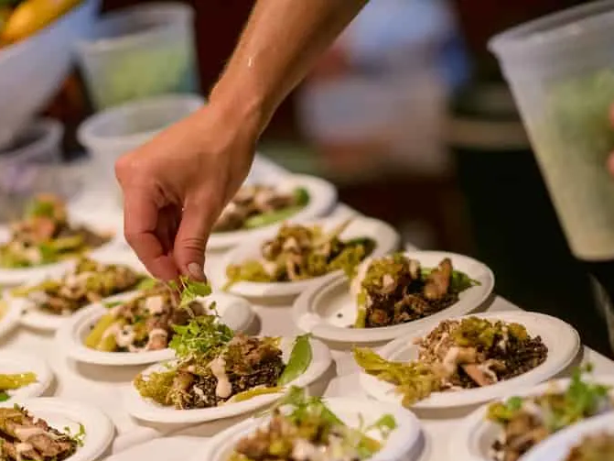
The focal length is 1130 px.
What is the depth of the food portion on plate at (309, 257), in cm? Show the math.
Endpoints: (227, 265), (373, 249)
Physical span ≈ 35.9 cm
Span in the image = √((373 - 227)² + (265 - 249)²) = 147 px
Distance = focal length · physical span / span in the image = 1130 · 35.9 / 147 = 276.0 cm
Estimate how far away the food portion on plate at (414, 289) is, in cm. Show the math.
Endpoints: (355, 306), (478, 282)
Physical span ≈ 26.4 cm
Span in the image = √((478 - 355)² + (306 - 282)²) = 125 px
Distance = focal length · physical span / span in the image = 1130 · 26.4 / 125 = 238.7 cm
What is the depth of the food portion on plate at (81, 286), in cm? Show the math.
Endpoints: (16, 292), (146, 275)
Physical span ≈ 33.5 cm
Span in the image = √((146 - 16)² + (292 - 275)²) = 131 px
Distance = focal length · physical span / span in the image = 1130 · 33.5 / 131 = 289.0 cm
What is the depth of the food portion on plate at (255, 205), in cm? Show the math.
Endpoints: (223, 212), (309, 199)
Physical span ≈ 25.0 cm
Span in the image = √((309 - 223)² + (212 - 199)²) = 87 px
Distance = focal length · physical span / span in the image = 1130 · 25.0 / 87 = 324.7 cm
